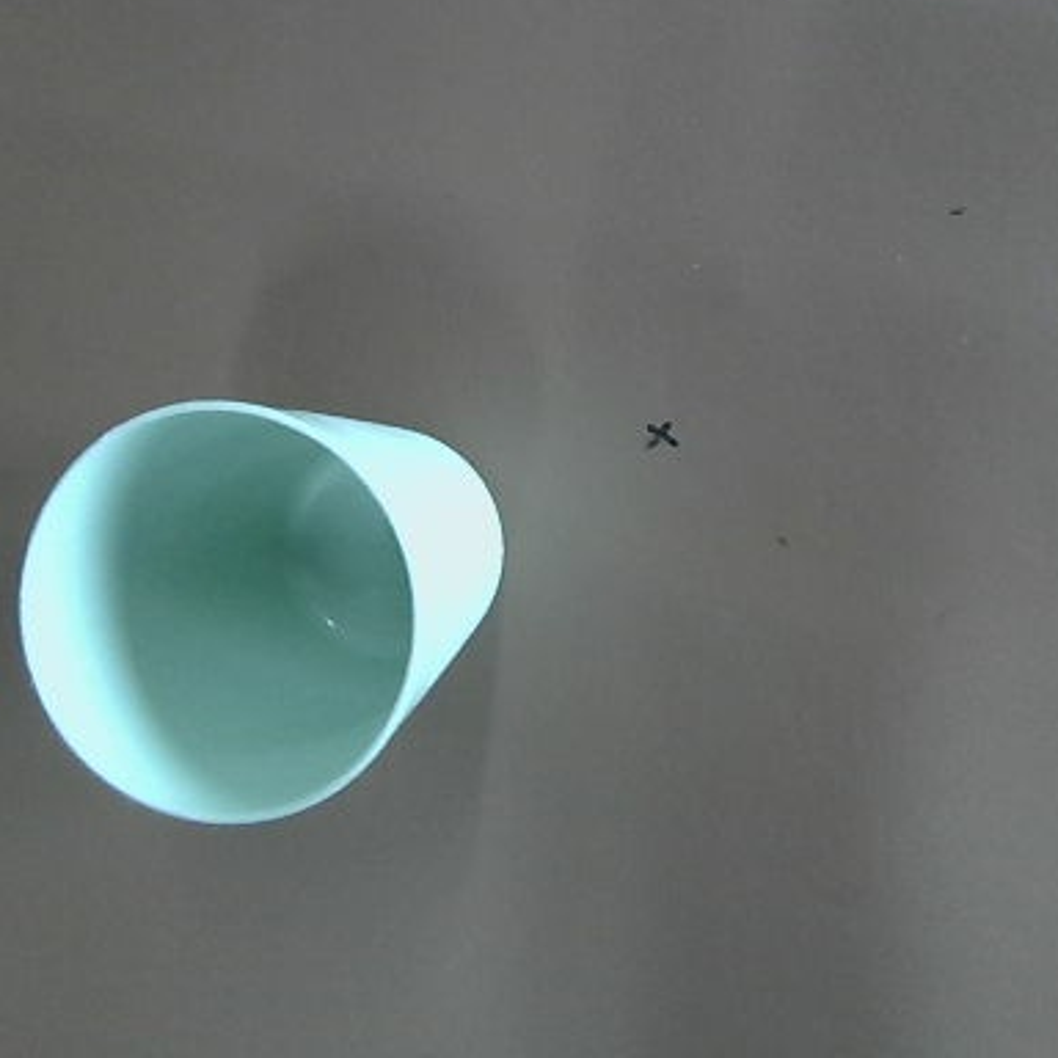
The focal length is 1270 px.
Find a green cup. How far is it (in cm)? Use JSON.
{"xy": [257, 577], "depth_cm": 29.9}
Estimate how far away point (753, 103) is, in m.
0.29
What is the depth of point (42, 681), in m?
0.23
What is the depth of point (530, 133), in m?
0.30
